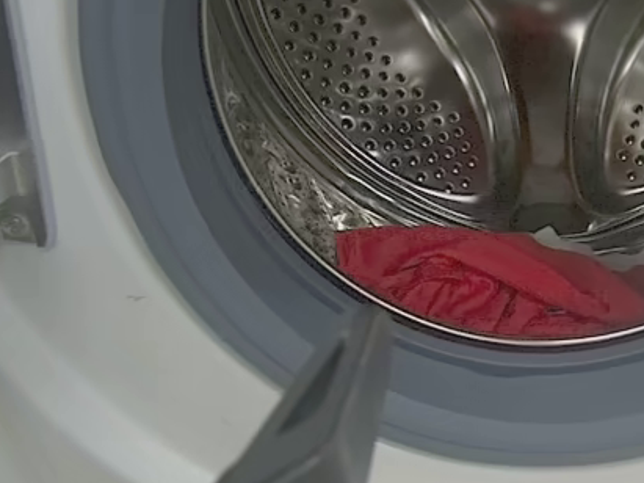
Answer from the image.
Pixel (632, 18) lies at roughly 61.7 cm from the camera.
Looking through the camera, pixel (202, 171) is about 35.8 cm away.
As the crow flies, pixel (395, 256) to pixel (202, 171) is 20.8 cm.
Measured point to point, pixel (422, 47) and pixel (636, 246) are 26.3 cm apart.
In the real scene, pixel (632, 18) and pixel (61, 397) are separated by 50.6 cm, point to point.
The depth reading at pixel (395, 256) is 53.7 cm.
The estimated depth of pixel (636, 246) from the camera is 67.1 cm.
